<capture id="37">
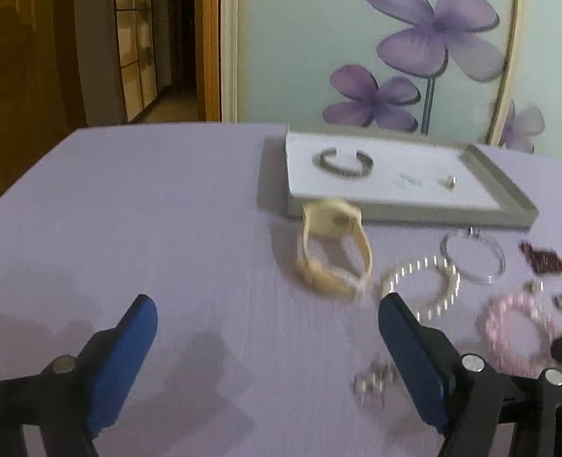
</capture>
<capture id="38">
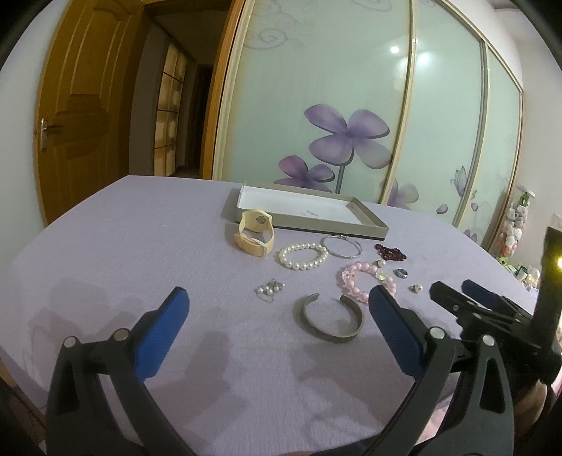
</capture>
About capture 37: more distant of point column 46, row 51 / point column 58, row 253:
point column 46, row 51
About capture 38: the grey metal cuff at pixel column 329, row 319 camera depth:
0.20 m
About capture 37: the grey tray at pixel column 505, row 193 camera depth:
0.34 m
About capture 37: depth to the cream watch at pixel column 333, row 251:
0.26 m
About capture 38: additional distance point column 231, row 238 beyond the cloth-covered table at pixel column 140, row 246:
0.06 m
